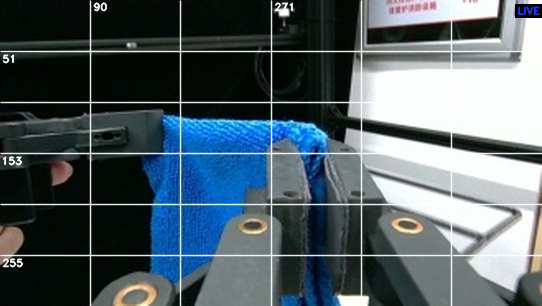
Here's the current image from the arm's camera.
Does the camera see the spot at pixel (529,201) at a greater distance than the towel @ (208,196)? yes
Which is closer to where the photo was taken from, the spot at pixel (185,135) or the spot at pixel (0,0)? the spot at pixel (185,135)
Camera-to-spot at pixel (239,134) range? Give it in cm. 13.2 cm
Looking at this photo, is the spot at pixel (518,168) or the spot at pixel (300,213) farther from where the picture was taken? the spot at pixel (518,168)
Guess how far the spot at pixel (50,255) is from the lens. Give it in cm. 108.9 cm
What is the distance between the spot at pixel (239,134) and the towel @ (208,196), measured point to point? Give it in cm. 4.5 cm
